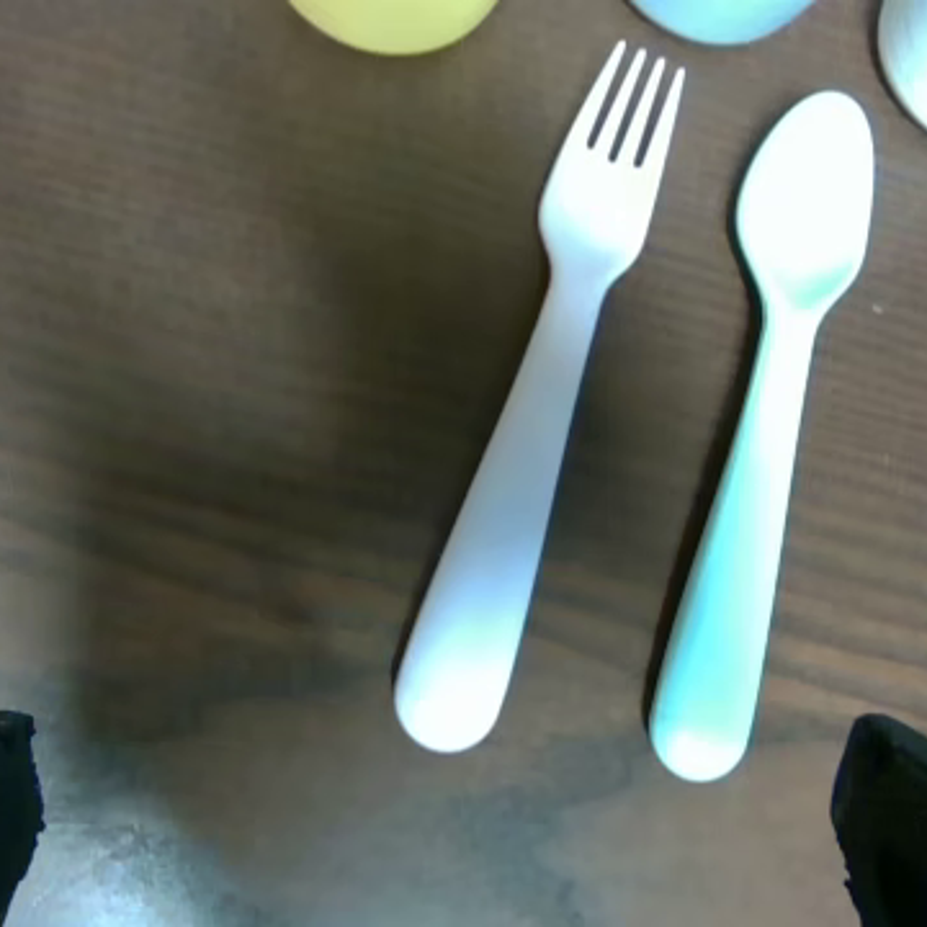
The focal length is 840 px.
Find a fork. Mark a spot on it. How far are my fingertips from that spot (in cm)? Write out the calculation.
Where the fingertips would meet: pixel (417, 761), depth ≈ 9.5 cm
Fork: pixel (601, 184), depth ≈ 19.2 cm
Ahead = object depth − fingertip depth = 19.2 − 9.5 = 9.7 cm
Right of the fingertips ≈ 4.1 cm
Down from the fingertips ≈ -9.8 cm
Distance = √(ahead² + right² + down²) = √(9.7² + 4.1² + (-9.8)²) = 14.4 cm
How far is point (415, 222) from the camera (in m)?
0.189
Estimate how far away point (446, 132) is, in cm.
19.3
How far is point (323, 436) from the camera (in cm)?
17.9
